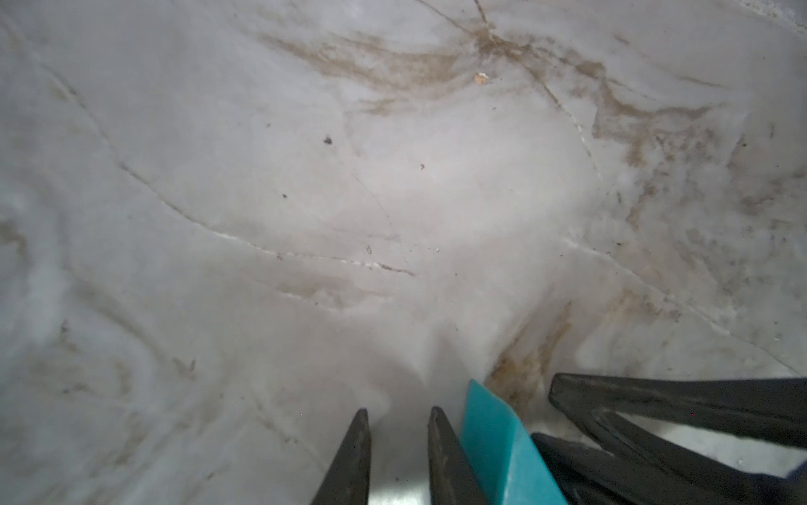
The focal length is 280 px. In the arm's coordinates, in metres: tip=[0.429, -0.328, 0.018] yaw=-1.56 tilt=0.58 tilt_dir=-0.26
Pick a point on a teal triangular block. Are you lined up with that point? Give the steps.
Teal triangular block: pixel (492, 440)
Going straight down, the gripper lands at: (398, 419)
Gap right in the picture ≈ 0.025 m
Gap up in the picture ≈ 0.001 m
Picture right, in the arm's axes = (cos(yaw), sin(yaw)) = (cos(-1.56), sin(-1.56)) = (0.011, -1.000)
Picture up, in the arm's axes = (-sin(yaw), cos(yaw)) = (1.000, 0.011)
Move = gap right × picture right + gap up × picture up = 0.025 × (0.011, -1.000) + 0.001 × (1.000, 0.011) = (0.001, -0.025) m
Goal = tip + move = (0.429, -0.328) + (0.001, -0.025) = (0.430, -0.353) m
Distance to move = √(0.001² + (-0.025)²) = 0.025 m
Lined up (within 0.02 m)? 0.025 ≥ 0.02, so no
